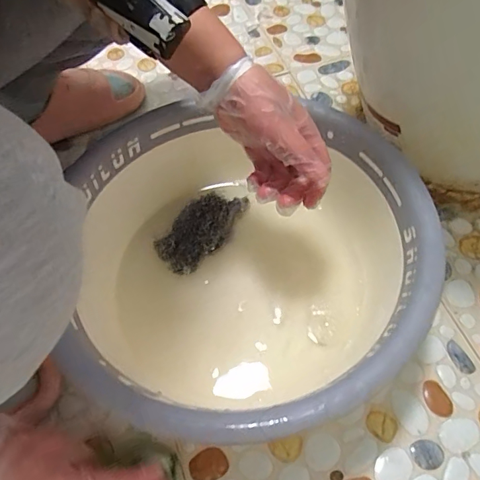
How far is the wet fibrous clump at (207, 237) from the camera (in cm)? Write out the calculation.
Endpoints: (246, 197), (172, 271)
Actual size ≈ 12.0 cm
Size in the image = √((246 − 172)² + (271 − 197)²) = 105 px
Focal length ≈ 440 px
Depth = focal length × actual size ÷ size in the image = 440 × 12.0 ÷ 105 = 50.3 cm
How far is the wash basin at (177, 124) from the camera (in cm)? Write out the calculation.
Endpoints: (73, 319), (435, 317)
Actual size ≈ 35.1 cm
Size in the image = √((435 − 73)² + (319 − 317)²) = 362 px
Depth = focal length × actual size ÷ size in the image = 440 × 35.1 ÷ 362 = 42.7 cm
